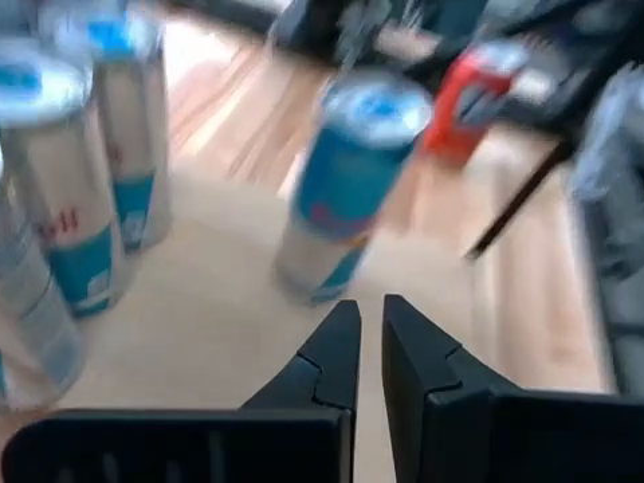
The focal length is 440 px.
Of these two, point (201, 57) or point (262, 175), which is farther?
point (201, 57)

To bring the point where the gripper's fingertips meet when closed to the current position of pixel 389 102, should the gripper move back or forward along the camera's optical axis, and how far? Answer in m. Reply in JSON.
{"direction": "forward", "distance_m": 0.099}

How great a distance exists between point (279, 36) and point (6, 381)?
0.530 metres

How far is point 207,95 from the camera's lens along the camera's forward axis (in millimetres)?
490

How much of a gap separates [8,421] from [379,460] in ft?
0.687

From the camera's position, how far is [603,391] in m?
0.348

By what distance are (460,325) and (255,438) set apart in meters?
0.288

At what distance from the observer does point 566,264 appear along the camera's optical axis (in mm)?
437

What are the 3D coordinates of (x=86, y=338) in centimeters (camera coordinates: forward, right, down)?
(23.8, -13.1, 5.4)

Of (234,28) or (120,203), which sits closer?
(120,203)

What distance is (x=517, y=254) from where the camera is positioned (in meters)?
0.431

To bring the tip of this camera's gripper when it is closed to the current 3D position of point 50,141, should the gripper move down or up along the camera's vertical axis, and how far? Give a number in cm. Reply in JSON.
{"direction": "up", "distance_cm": 5.7}

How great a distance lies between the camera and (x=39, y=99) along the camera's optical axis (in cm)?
15.6

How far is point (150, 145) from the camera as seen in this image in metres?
0.231

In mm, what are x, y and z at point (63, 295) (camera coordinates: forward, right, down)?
(226, -136, 29)

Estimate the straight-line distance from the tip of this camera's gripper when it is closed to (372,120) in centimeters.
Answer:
11.6

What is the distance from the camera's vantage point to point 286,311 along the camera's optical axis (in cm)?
27.9

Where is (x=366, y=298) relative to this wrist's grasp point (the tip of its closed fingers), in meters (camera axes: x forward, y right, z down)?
(0.190, 0.021, 0.019)

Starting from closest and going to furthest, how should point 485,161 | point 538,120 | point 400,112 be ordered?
point 400,112
point 485,161
point 538,120

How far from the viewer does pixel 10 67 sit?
163 mm

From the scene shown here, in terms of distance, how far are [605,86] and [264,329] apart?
527 mm

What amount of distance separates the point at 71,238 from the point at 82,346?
0.229 feet

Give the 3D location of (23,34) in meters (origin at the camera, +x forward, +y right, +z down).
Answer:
(0.181, -0.126, -0.087)

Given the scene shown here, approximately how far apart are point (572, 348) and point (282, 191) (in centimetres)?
29.1

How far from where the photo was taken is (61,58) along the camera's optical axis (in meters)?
0.173

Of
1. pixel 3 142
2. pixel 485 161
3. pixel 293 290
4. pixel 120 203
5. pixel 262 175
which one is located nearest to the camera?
pixel 3 142
